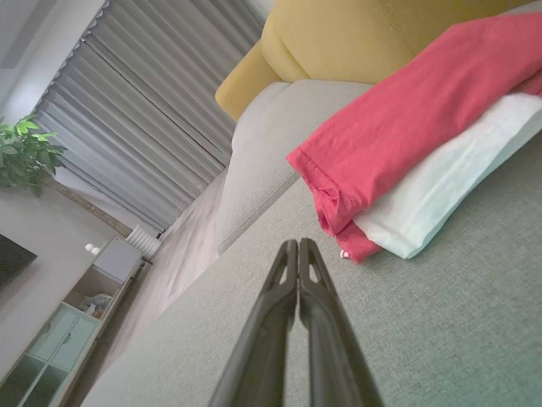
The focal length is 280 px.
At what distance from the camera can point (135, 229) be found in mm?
3304

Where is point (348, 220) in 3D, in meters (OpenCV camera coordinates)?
(0.059, 0.013, 0.206)

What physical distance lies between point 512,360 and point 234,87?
2.866 meters

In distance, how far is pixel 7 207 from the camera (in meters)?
2.762

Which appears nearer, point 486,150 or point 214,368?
point 486,150

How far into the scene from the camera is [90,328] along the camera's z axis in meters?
2.111

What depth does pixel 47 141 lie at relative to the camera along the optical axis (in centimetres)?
305.7

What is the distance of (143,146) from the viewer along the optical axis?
3.675m

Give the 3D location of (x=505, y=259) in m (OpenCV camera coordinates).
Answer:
(0.124, 0.029, 0.133)

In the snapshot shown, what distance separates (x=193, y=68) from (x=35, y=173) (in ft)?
6.551

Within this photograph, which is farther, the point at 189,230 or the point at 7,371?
the point at 189,230

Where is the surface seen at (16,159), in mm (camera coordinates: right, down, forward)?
(-2392, -409, 2776)

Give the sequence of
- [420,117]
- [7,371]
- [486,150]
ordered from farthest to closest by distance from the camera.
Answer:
[7,371], [420,117], [486,150]

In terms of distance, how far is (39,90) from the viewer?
3339mm

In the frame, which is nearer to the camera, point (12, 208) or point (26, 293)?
point (26, 293)

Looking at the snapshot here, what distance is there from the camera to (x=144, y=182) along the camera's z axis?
12.625 ft

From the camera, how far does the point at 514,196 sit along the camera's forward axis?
150 millimetres

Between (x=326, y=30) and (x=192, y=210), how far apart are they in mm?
2988

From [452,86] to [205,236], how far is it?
2.174m

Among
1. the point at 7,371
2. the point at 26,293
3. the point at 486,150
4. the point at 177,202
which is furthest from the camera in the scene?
the point at 177,202

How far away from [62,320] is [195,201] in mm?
2019

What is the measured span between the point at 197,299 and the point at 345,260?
0.847ft

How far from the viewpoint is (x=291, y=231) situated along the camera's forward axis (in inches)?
12.50
